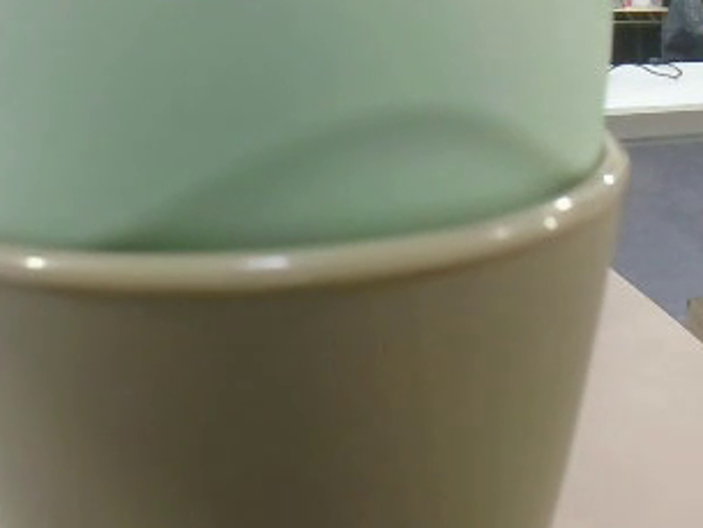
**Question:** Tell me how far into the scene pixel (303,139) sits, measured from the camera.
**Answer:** 61 millimetres

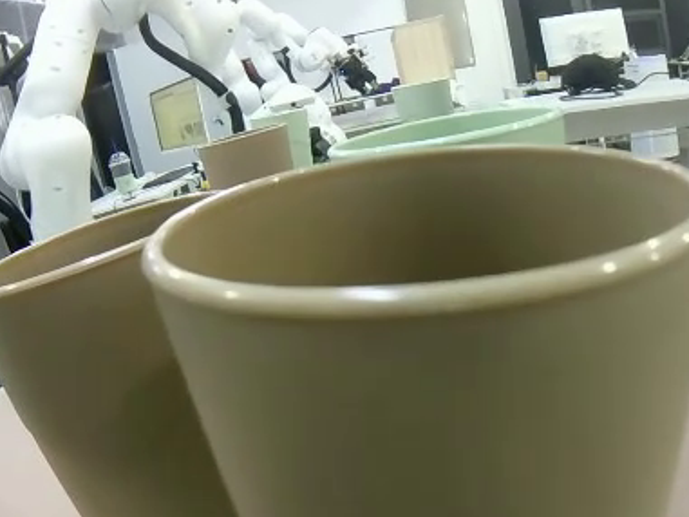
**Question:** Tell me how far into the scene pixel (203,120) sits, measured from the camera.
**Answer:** 3337 millimetres

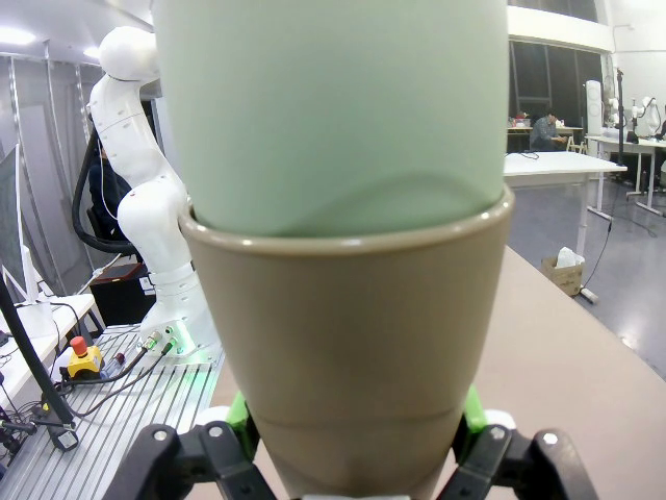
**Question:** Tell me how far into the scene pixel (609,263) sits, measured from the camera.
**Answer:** 2509 millimetres

